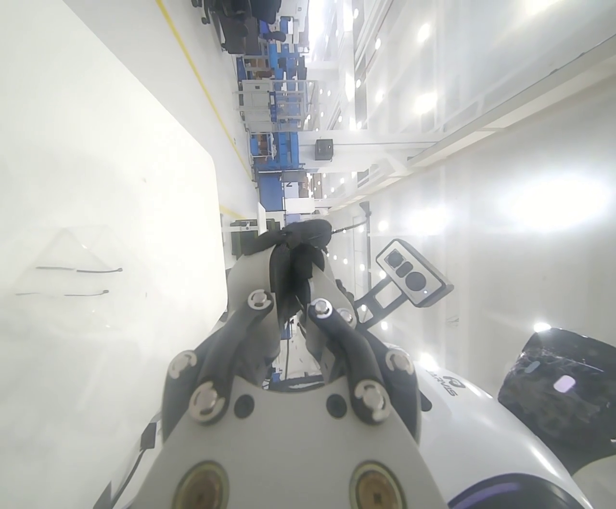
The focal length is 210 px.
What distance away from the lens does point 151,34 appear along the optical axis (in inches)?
64.50

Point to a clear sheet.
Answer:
(67, 241)

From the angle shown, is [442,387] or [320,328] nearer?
[320,328]

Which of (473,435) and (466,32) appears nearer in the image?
(473,435)

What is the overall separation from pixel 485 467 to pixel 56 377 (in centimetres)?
54.6

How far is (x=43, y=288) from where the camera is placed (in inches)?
8.62

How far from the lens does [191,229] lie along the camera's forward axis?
0.58 metres

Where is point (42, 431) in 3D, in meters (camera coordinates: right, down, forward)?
(-0.247, 0.173, 0.209)

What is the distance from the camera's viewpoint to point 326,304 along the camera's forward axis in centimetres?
9.1

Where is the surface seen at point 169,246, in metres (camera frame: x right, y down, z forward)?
(-0.275, -0.015, 0.463)

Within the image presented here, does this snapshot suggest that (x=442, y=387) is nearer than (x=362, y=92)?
Yes

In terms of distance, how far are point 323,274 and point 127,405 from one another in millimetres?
395

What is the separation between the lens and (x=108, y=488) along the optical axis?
0.27 metres

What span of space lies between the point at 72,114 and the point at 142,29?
2070 millimetres

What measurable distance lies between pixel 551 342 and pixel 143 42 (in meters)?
2.60

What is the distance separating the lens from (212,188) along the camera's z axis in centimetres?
78.9

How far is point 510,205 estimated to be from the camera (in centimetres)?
329.5

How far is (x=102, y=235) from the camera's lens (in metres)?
0.29
